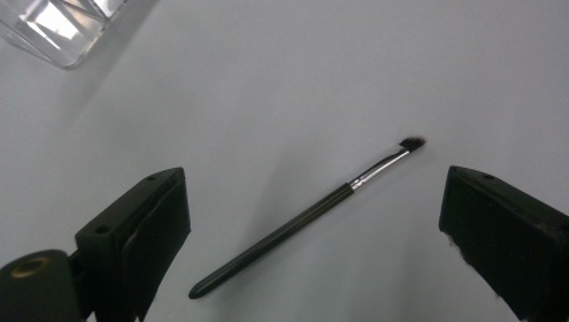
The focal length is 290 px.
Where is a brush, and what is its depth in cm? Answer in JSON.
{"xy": [309, 215], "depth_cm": 16.1}
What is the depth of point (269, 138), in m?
0.174
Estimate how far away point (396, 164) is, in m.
0.171
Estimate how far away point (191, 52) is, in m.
0.190
